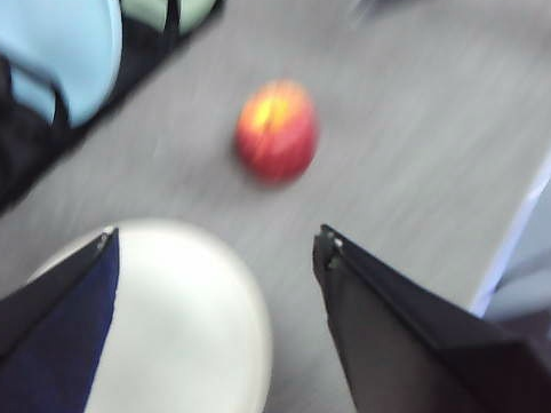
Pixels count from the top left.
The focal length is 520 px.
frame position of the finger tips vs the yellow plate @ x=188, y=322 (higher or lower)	higher
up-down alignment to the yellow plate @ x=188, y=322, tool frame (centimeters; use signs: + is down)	20
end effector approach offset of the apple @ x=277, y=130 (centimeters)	28
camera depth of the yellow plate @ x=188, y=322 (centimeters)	40
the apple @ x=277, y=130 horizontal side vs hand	right
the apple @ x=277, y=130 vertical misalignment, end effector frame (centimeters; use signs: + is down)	7
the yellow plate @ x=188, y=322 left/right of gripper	left
